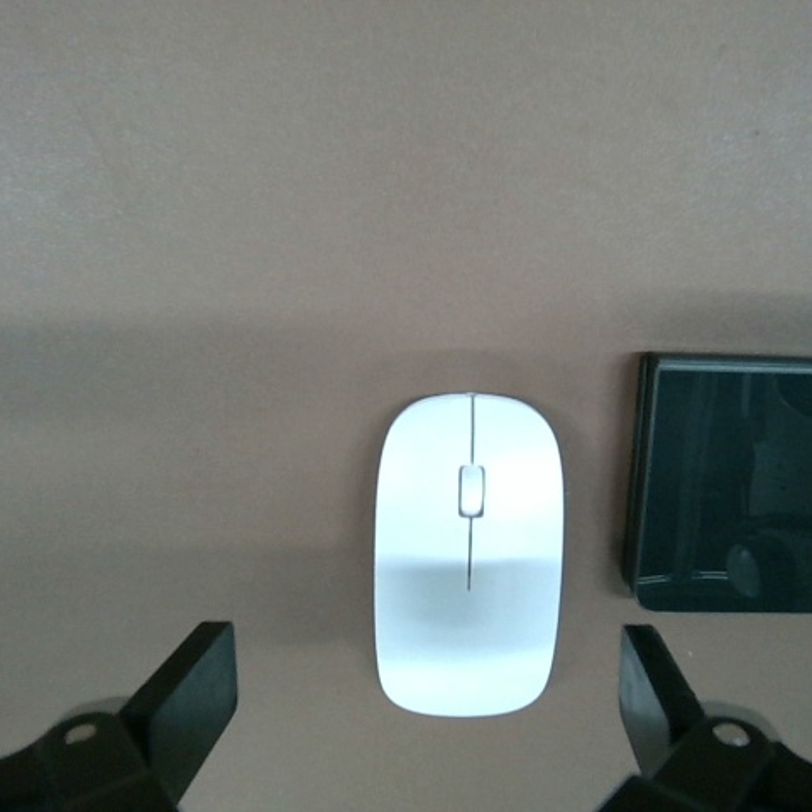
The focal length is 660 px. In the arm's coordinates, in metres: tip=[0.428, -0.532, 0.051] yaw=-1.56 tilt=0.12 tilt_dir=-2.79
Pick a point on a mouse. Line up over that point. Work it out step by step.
Mouse: pixel (469, 554)
Spot straight below the gripper: (430, 597)
Error right in the picture ≈ 0.012 m
Error up in the picture ≈ 0.014 m
Picture right, in the arm's axes = (cos(yaw), sin(yaw)) = (cos(-1.56), sin(-1.56)) = (0.011, -1.000)
Picture up, in the arm's axes = (-sin(yaw), cos(yaw)) = (1.000, 0.011)
Move = error right × picture right + error up × picture up = 0.012 × (0.011, -1.000) + 0.014 × (1.000, 0.011) = (0.014, -0.012) m
Target = tip + move = (0.428, -0.532) + (0.014, -0.012) = (0.442, -0.544) m
Length of the move = √(0.014² + (-0.012)²) = 0.018 m
Already lined up (within 0.02 m)? 0.018 < 0.02, so yes
